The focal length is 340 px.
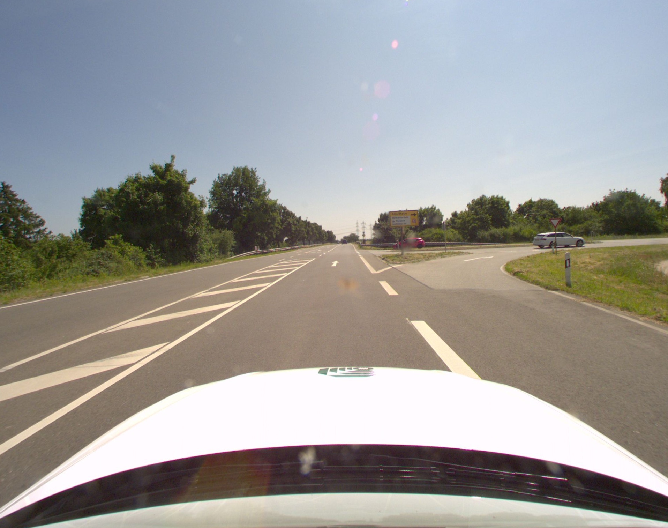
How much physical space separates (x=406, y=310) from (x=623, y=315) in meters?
4.01

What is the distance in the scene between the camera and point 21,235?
1759 inches

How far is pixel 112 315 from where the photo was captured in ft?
24.9

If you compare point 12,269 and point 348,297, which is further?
point 12,269

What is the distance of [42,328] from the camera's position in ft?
21.2

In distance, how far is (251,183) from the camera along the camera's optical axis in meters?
45.6

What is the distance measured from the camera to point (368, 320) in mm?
6541

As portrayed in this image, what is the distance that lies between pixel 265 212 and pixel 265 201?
1.63 m

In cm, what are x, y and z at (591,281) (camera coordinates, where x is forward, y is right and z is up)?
(1150, 885, -57)

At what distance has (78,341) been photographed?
563 cm

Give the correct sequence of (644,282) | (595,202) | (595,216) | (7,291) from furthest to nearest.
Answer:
(595,202) > (595,216) > (7,291) > (644,282)

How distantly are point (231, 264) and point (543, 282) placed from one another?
2093cm

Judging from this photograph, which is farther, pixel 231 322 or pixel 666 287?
pixel 666 287

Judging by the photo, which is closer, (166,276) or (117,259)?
(166,276)

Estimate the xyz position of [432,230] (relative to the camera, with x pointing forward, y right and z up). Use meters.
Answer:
(64.58, 18.90, 6.39)

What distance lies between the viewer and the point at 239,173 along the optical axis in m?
45.1

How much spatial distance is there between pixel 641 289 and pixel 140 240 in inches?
1130

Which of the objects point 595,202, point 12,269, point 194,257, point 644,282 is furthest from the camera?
point 595,202

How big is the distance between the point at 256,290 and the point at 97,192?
43.7m

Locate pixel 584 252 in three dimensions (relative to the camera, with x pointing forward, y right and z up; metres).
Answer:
(24.17, 18.20, 0.83)

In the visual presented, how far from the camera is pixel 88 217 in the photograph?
4391 cm

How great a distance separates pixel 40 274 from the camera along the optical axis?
15916mm

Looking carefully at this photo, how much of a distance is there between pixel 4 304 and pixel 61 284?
4.83m
